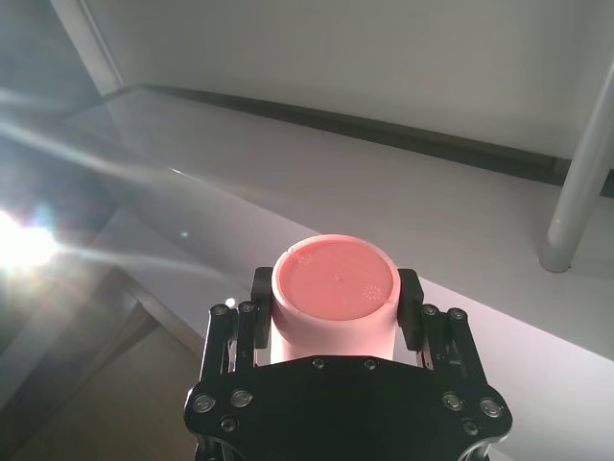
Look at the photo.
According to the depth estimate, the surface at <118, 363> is 5 ft from the camera.
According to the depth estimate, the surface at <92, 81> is 6 ft from the camera.
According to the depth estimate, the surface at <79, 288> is 6 ft from the camera.
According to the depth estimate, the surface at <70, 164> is 6 ft from the camera.
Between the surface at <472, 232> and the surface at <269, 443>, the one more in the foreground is the surface at <269, 443>.
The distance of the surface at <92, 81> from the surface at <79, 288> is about 3 ft.
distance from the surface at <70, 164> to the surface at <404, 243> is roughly 5 ft
